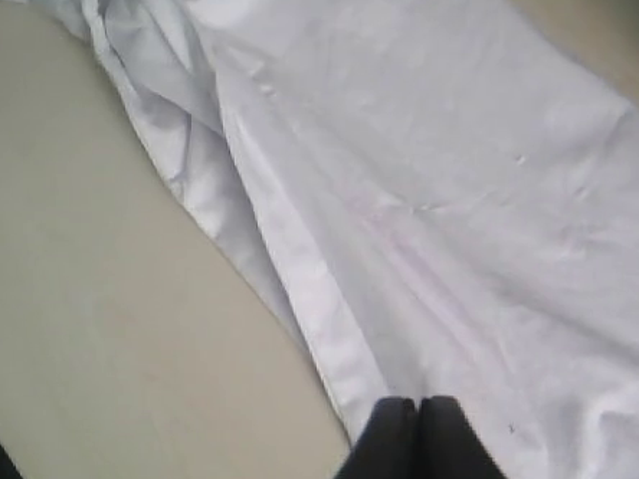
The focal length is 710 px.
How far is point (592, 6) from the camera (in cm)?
35.9
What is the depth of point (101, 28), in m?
0.38
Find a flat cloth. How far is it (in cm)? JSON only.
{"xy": [530, 223], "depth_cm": 33.4}
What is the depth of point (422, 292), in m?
0.33
